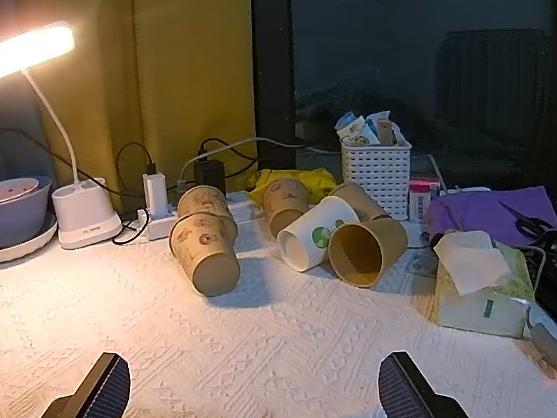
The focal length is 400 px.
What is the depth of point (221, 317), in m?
0.387
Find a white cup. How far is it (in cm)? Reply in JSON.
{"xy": [304, 242], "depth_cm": 43.1}
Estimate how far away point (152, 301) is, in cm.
41.8
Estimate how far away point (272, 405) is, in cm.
27.9
